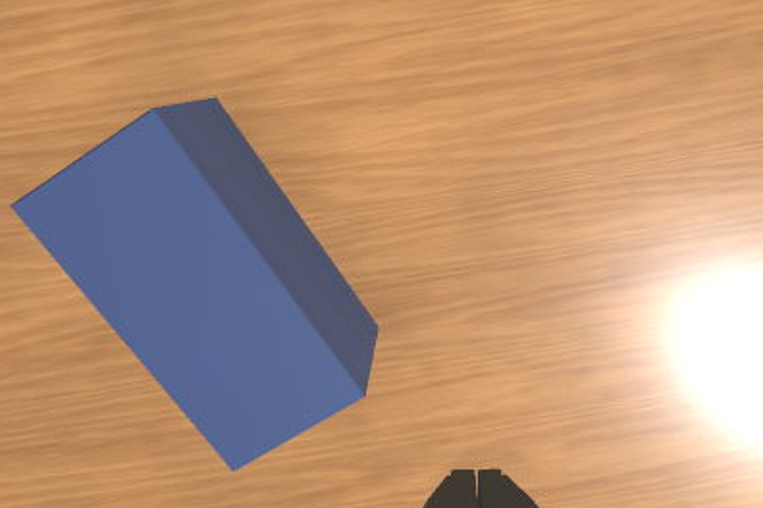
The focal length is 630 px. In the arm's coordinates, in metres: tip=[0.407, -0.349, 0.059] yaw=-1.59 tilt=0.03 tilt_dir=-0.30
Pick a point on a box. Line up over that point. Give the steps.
Box: at (209, 278)
Where the gripper would land: (458, 326)
Offset right in the image ~ -0.084 m
Offset up in the image ~ 0.044 m
Image right, in the arm's axes = (cos(yaw), sin(yaw)) = (cos(-1.59), sin(-1.59)) = (-0.019, -1.000)
Image up, in the arm's axes = (-sin(yaw), cos(yaw)) = (1.000, -0.019)
Move = offset right * image right + offset up * image up = -0.084 * (-0.019, -1.000) + 0.044 * (1.000, -0.019) = (0.046, 0.083) m
New position = tip + move = (0.407, -0.349) + (0.046, 0.083) = (0.453, -0.266) m
Length of the move = sqrt(0.046**2 + 0.083**2) = 0.095 m
Lined up already (within 0.02 m)? 0.095 >= 0.02, so no
